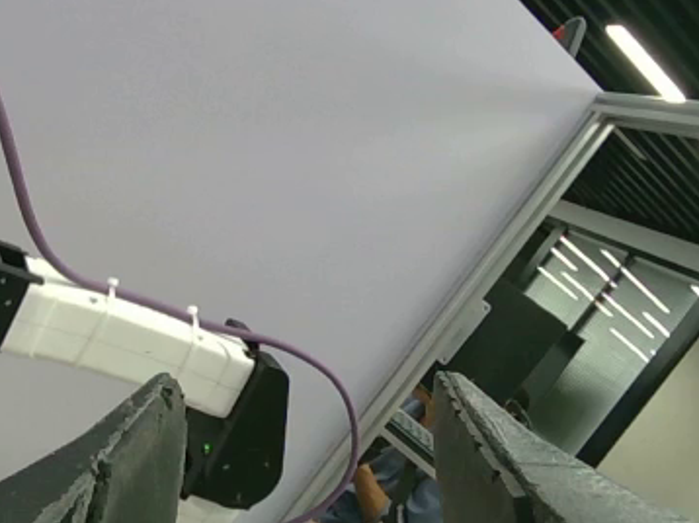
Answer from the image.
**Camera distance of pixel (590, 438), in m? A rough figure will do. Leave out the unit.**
4.63

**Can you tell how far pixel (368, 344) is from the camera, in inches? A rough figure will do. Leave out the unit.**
40

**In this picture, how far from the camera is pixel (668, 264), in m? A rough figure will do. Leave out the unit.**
4.83

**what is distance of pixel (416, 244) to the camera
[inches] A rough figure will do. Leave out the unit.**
39

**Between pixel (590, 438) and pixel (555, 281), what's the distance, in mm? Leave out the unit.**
1161

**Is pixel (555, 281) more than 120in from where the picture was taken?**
Yes.

